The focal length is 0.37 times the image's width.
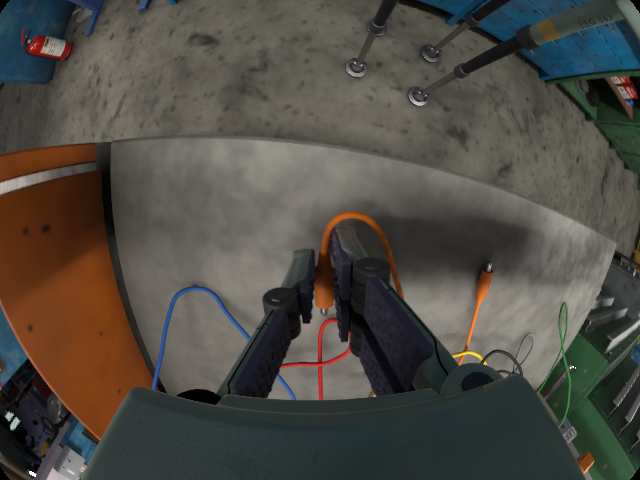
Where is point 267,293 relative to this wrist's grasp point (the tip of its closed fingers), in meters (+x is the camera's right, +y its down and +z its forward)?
(-0.024, 0.003, -0.034)

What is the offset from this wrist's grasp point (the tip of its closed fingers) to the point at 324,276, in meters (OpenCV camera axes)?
(0.000, 0.002, 0.007)

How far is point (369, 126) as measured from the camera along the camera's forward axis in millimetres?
920

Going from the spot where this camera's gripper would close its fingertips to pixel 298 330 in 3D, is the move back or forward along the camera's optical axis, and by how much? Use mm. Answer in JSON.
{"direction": "back", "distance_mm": 33}

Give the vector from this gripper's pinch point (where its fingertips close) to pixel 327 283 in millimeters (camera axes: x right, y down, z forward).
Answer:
(2, 6, 9)

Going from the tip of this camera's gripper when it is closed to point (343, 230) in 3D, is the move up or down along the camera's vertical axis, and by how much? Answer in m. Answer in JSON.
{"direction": "up", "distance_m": 0.024}

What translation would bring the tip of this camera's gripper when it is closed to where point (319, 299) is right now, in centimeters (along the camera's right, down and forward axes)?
(-0.3, 1.7, 1.3)

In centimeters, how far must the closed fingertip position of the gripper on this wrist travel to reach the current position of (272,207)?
7.1

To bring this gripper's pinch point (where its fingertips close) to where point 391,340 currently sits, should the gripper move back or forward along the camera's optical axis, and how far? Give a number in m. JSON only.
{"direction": "back", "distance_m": 0.067}

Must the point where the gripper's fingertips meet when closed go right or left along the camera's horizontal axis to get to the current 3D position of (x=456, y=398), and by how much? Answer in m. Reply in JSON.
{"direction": "right", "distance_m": 0.022}

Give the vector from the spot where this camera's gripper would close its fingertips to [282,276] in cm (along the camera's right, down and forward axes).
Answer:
(-3.3, 1.0, 6.1)

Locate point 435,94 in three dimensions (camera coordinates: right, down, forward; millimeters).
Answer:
(533, -671, 856)

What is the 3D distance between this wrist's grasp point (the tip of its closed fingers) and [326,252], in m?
0.014

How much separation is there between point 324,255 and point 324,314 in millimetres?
43

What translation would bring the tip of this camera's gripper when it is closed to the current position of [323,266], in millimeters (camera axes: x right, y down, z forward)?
(0, -4, 7)

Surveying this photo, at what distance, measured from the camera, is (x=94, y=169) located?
0.501ft

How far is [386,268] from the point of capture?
3.33 inches

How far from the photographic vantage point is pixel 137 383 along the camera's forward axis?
0.212 metres
